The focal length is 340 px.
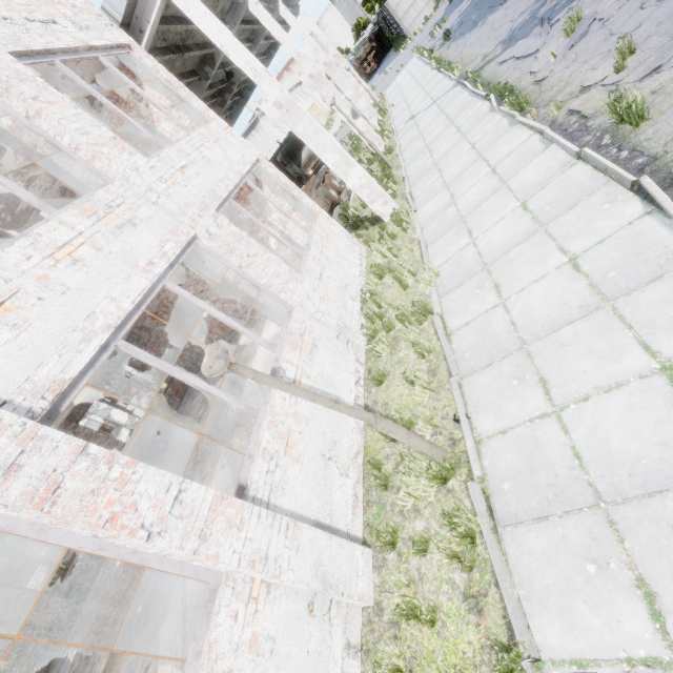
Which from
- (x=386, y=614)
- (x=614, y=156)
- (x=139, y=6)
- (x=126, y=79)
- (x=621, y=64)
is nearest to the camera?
(x=386, y=614)

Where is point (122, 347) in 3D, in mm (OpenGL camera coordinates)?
(-2556, -132, -4020)

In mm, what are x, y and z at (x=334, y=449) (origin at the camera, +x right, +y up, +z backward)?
(-25, -1791, -5332)

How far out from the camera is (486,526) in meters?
3.47

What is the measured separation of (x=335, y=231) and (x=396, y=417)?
643cm

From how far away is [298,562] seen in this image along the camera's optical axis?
3.76m

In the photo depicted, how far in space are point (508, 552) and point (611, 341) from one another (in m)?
2.47

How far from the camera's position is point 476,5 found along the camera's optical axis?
18047mm

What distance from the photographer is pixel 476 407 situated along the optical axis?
14.8 feet

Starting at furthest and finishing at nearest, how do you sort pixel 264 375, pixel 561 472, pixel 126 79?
pixel 126 79 → pixel 561 472 → pixel 264 375

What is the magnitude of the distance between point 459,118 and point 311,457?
37.9ft

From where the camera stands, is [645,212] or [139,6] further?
[139,6]

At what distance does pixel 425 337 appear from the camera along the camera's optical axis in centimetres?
615

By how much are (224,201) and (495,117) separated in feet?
24.3

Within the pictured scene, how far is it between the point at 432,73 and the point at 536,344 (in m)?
19.2

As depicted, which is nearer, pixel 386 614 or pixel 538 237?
pixel 386 614

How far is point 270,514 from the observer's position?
3.84 metres

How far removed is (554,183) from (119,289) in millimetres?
6917

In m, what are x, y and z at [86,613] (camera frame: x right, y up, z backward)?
(-6.44, -7.15, -8.68)

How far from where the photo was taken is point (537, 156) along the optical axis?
256 inches

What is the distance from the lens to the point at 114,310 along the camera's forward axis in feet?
13.3

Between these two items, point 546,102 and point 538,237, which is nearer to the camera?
point 538,237

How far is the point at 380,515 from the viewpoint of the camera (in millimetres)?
4758
